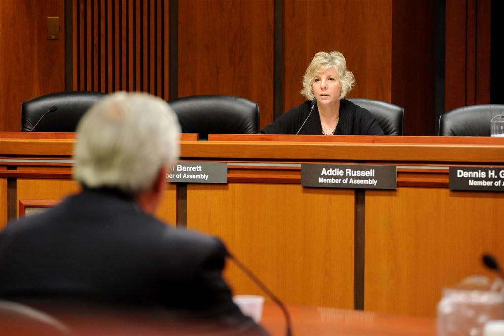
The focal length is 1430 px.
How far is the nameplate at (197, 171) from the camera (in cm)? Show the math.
Edge pixels: (168, 174), (227, 175)
Physical size across the line of sight ≈ 23.3 cm
Apparent size = √((227 - 168)² + (175 - 174)²) = 59 px
Depth = focal length · physical size / apparent size = 1430 · 23.3 / 59 = 564.7 cm
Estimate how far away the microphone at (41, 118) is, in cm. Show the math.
Edge pixels: (30, 130), (55, 106)
Physical size across the line of sight ≈ 17.4 cm
Apparent size = √((55 - 30)² + (130 - 106)²) = 35 px
Depth = focal length · physical size / apparent size = 1430 · 17.4 / 35 = 710.9 cm
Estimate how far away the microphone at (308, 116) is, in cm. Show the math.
Edge pixels: (314, 99), (299, 134)
Physical size across the line of sight ≈ 22.5 cm
Apparent size = √((314 - 299)² + (134 - 99)²) = 38 px
Depth = focal length · physical size / apparent size = 1430 · 22.5 / 38 = 846.7 cm
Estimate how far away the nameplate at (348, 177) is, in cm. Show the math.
Edge pixels: (300, 174), (396, 178)
Physical size across the line of sight ≈ 36.0 cm
Apparent size = √((396 - 300)² + (178 - 174)²) = 96 px
Depth = focal length · physical size / apparent size = 1430 · 36.0 / 96 = 536.2 cm
